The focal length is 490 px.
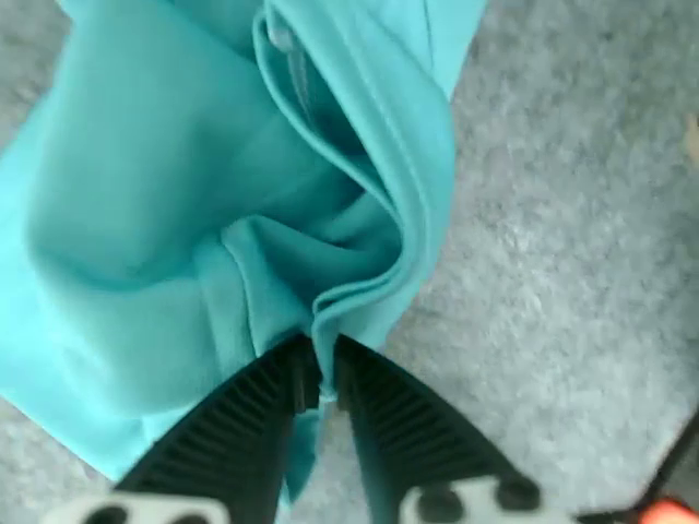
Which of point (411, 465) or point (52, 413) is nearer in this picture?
point (411, 465)

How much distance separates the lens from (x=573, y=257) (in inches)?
6.19

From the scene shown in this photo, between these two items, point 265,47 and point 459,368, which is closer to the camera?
point 265,47

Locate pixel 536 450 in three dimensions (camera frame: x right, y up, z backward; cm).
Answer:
(6.8, -6.8, -18.0)

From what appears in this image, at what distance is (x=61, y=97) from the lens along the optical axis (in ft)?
0.418

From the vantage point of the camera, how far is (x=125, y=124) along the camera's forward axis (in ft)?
0.422

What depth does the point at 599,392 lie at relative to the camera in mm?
172

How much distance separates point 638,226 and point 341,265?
0.307 feet

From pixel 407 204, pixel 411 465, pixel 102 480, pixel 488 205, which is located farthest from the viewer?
pixel 102 480

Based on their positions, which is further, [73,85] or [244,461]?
[73,85]

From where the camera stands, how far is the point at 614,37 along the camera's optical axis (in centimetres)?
13.6

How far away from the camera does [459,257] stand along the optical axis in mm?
158

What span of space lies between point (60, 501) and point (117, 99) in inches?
6.44

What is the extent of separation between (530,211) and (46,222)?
13.9 centimetres

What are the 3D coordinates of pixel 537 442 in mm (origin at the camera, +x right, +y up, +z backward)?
(69, -65, -179)

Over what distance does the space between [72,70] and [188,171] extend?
0.037 metres

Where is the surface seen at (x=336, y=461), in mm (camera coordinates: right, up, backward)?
(-4, -74, -186)

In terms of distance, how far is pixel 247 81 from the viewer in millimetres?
129

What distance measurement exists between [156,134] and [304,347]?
0.068 metres

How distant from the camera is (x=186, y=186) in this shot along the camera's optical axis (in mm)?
136

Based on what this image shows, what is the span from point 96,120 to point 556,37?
126mm

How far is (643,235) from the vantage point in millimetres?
154

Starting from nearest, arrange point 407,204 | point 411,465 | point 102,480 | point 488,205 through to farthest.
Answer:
point 411,465
point 407,204
point 488,205
point 102,480
